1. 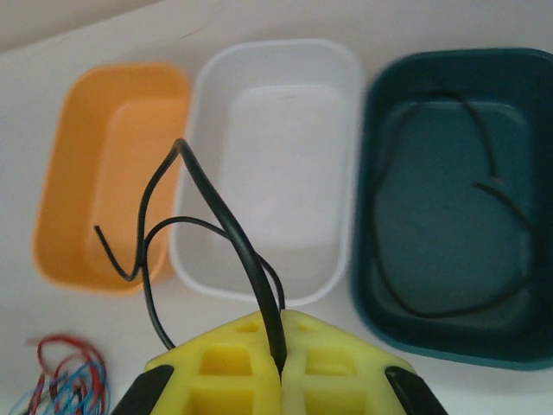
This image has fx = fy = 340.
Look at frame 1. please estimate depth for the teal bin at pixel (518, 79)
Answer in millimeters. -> 288mm
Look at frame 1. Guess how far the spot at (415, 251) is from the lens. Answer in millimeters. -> 318mm
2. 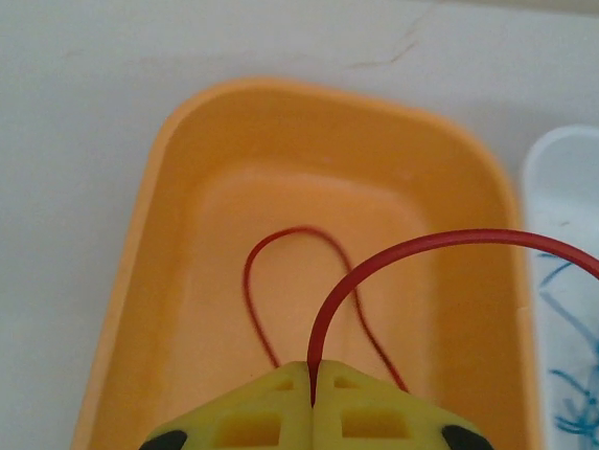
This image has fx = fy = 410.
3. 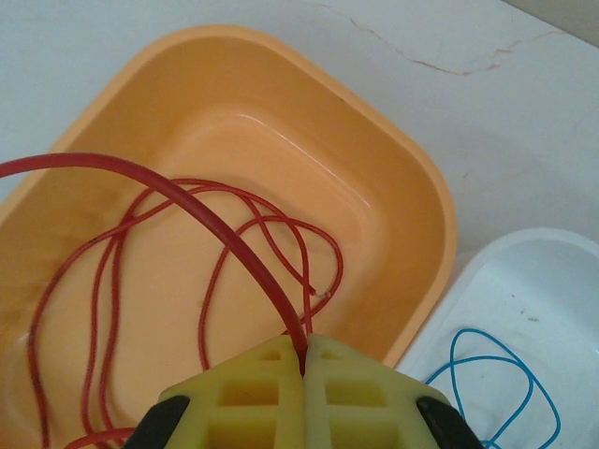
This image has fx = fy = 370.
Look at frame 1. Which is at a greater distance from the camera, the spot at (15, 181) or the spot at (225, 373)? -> The spot at (15, 181)
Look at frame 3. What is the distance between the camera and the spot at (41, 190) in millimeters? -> 149mm
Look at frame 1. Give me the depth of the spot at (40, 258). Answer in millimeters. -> 353mm
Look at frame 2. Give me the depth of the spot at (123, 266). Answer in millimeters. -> 146mm
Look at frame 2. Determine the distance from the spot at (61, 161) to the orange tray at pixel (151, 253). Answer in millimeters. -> 100mm
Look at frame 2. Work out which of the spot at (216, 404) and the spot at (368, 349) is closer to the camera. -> The spot at (216, 404)
